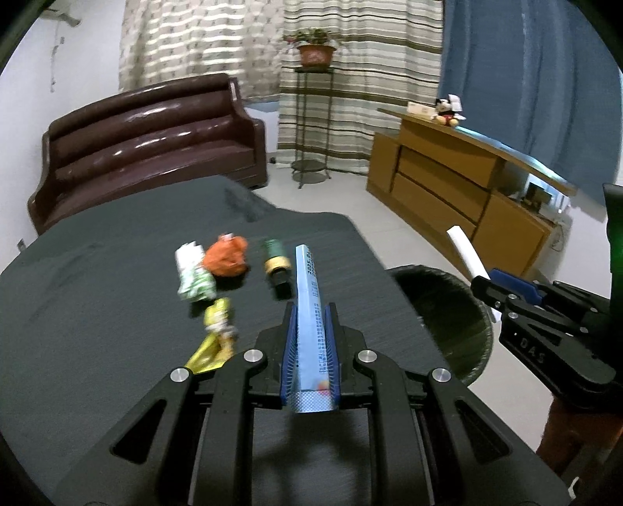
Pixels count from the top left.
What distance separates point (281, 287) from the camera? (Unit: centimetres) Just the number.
21.2
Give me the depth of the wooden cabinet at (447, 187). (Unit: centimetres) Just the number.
105.1
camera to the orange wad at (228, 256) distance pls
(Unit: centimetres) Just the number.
21.0
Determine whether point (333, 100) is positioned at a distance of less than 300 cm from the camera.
Yes
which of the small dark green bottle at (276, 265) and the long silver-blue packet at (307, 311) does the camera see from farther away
small dark green bottle
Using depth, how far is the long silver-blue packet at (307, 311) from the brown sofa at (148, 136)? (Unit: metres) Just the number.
2.079
